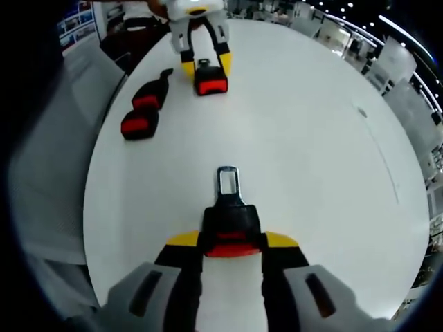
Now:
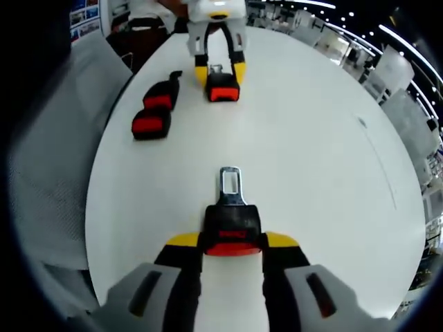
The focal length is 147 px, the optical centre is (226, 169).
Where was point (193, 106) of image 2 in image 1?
[183, 102]
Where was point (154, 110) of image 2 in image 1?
[141, 110]
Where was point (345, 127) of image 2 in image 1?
[346, 116]
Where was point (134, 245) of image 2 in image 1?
[127, 245]
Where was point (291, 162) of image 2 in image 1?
[285, 156]
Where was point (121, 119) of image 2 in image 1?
[114, 121]
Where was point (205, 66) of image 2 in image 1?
[192, 61]
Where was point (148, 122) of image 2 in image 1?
[135, 122]
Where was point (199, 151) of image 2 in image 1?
[186, 148]
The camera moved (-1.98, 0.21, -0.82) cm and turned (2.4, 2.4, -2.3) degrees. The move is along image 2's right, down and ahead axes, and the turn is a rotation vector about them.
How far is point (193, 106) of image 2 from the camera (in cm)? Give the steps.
In image 1: (183, 102)
Lens distortion: too large to triangulate
Depth by eye ~ 21.5 cm
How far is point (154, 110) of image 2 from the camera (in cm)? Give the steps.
In image 1: (141, 110)
Lens distortion: too large to triangulate
Depth by eye ~ 16.8 cm
